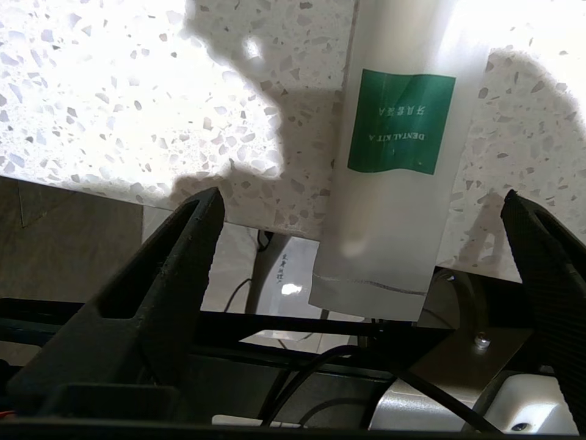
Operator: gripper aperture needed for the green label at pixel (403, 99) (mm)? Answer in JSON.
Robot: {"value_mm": 27}
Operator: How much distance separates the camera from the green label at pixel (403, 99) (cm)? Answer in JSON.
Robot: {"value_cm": 11.2}
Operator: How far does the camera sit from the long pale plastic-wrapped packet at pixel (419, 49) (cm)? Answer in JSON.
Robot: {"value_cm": 11.3}
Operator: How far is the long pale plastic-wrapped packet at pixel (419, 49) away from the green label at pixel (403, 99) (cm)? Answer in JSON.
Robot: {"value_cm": 1.5}
